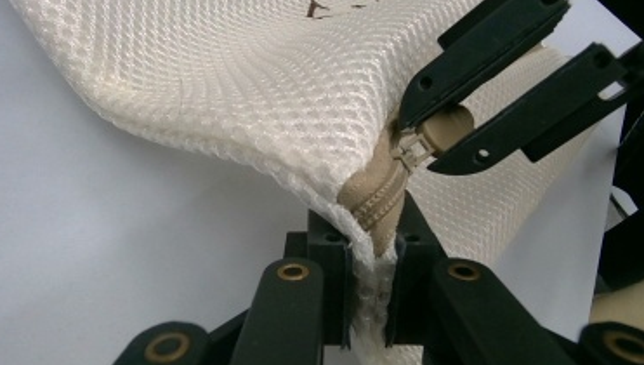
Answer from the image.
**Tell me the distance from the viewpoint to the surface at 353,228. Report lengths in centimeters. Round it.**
7 cm

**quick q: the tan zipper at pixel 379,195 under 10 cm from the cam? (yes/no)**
yes

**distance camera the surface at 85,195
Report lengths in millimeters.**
105 mm

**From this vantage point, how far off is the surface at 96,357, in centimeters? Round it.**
9 cm

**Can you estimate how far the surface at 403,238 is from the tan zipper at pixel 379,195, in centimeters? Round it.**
1 cm

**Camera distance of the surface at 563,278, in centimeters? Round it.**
17 cm

